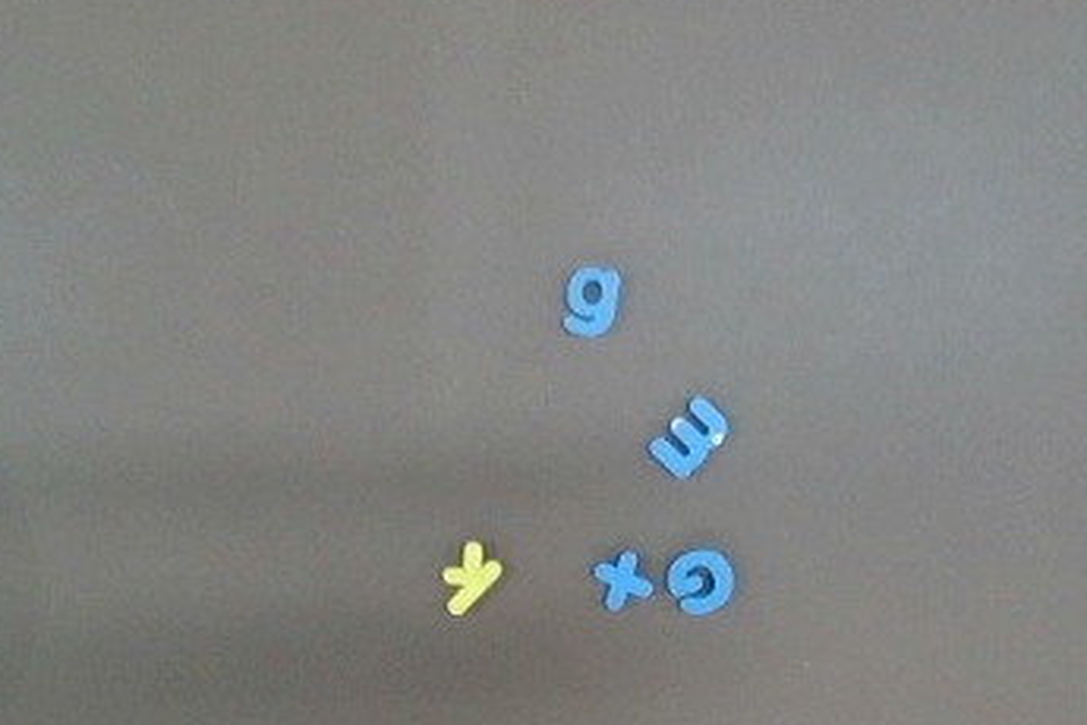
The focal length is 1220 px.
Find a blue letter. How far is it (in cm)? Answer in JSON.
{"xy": [701, 433], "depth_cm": 59.3}
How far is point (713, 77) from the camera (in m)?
0.574
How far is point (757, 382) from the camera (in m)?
0.593
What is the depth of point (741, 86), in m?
0.575
